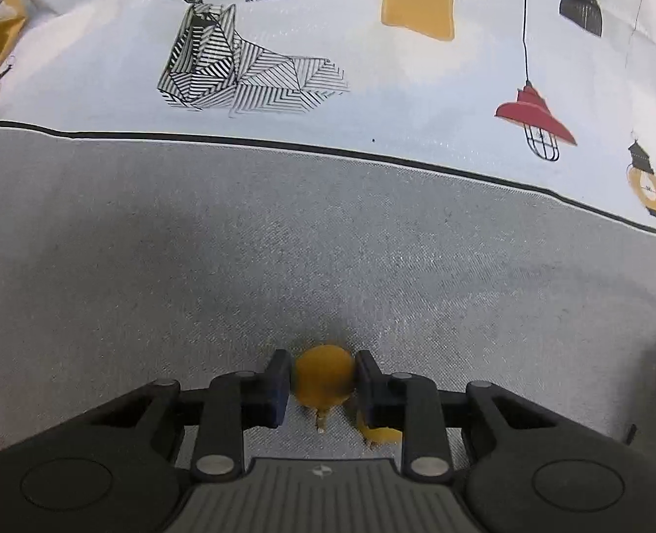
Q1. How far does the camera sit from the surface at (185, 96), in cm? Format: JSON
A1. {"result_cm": 20.4}

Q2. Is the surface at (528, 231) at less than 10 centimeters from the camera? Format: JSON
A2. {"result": false}

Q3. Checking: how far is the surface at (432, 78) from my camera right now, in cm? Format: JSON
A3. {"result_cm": 22.8}

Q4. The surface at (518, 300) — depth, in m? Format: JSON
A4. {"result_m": 0.189}

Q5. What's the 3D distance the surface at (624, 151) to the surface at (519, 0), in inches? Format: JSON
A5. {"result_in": 6.6}

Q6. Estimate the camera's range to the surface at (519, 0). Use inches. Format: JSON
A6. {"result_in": 8.9}

